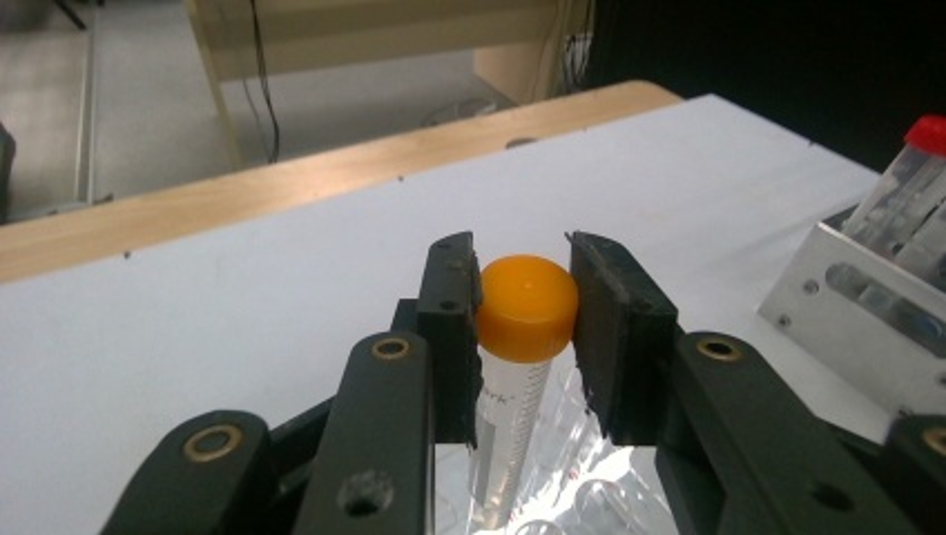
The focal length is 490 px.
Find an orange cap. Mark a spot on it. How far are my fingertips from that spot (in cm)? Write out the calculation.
Where the fingertips would meet: at (515, 276), depth ≈ 11.2 cm
Orange cap: at (527, 310), depth ≈ 9.3 cm
Forward = object depth − fingertip depth = 9.3 − 11.2 = -1.9 cm
Right of the fingertips ≈ 0.1 cm
Down from the fingertips ≈ 0.6 cm
Total distance = √(forward² + right² + down²) = √((-1.9)² + 0.1² + 0.6²) = 2.0 cm
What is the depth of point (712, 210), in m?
0.39
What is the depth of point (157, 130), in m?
1.83
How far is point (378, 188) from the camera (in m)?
0.39
